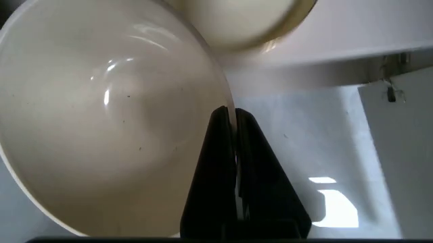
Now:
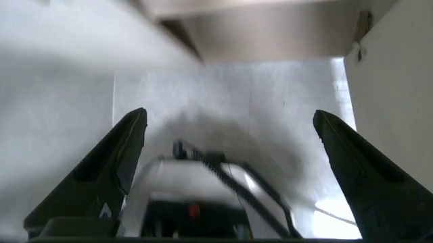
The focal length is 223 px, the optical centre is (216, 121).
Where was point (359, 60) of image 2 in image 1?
[386, 98]
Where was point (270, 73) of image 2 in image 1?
[264, 102]
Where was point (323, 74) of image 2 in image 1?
[327, 99]
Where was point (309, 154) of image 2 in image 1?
[321, 193]
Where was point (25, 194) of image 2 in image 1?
out of view
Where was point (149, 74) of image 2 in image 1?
hidden
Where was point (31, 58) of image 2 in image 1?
out of view
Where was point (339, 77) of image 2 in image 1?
[346, 101]
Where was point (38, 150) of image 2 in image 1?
out of view
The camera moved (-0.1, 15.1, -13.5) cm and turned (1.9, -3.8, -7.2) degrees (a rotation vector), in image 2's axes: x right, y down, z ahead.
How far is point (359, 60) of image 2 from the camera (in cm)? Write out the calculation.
Match in image 1: (386, 98)
Lens distortion: small
With the camera's turn undone = (386, 98) rotated by (-1.9, 3.8, 7.2) degrees = (412, 128)
Disparity in y = 128 − 60 = 68 px
Pixels from centre = 128 − 121 = 7 px
Depth = (focal length × move down − pixels from centre × move ahead) ÷ disparity = (223 × 15.1 − 7 × (-13.5)) ÷ 68 = (3367.3 − (-94.5)) ÷ 68 = 3461.8 ÷ 68 = 50.9 cm
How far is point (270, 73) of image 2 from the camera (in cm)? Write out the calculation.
Match in image 1: (264, 102)
Lens distortion: small
With the camera's turn undone = (264, 102) rotated by (-1.9, 3.8, 7.2) degrees = (281, 116)
Disparity in y = 116 − 73 = 43 px
Pixels from centre = 116 − 121 = -5 px
Depth = (focal length × move down − pixels from centre × move ahead) ÷ disparity = (223 × 15.1 − (-5) × (-13.5)) ÷ 43 = (3367.3 − 67.5) ÷ 43 = 3299.8 ÷ 43 = 76.7 cm
